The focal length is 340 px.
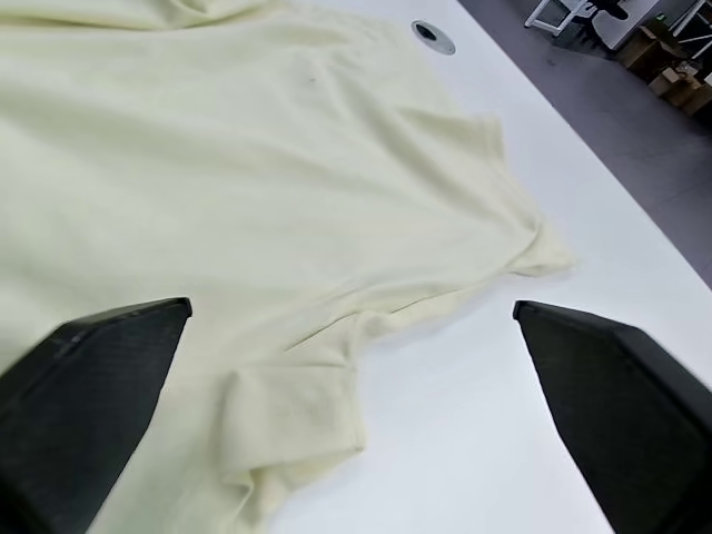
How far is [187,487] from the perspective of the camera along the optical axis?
0.384 ft

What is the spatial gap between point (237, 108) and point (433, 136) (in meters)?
0.161

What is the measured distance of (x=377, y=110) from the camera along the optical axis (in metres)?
0.273

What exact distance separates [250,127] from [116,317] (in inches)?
6.93

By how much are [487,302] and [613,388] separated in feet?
0.532

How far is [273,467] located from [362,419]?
0.042 meters

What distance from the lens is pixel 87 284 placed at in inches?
5.35

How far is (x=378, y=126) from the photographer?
26.4 centimetres

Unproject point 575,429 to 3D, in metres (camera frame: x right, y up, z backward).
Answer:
(0.049, -0.032, -0.074)

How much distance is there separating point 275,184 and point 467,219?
14.2cm

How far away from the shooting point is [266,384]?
14.1cm

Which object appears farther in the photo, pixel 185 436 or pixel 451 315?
pixel 451 315

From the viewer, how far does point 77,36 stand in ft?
0.614

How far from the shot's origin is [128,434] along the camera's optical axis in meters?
0.075

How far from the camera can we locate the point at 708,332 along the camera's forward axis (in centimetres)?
31.7

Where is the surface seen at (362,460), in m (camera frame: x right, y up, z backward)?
(0.003, -0.074, -0.143)

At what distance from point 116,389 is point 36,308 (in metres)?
0.087

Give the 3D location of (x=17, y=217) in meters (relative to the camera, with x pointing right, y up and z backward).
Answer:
(-0.137, 0.028, -0.136)

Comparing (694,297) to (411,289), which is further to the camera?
(694,297)

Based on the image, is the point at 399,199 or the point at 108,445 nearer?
the point at 108,445

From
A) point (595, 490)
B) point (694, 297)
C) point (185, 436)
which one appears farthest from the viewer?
point (694, 297)

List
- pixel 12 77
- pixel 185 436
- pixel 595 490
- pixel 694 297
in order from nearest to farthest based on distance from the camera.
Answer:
1. pixel 595 490
2. pixel 185 436
3. pixel 12 77
4. pixel 694 297

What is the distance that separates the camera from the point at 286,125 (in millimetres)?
225
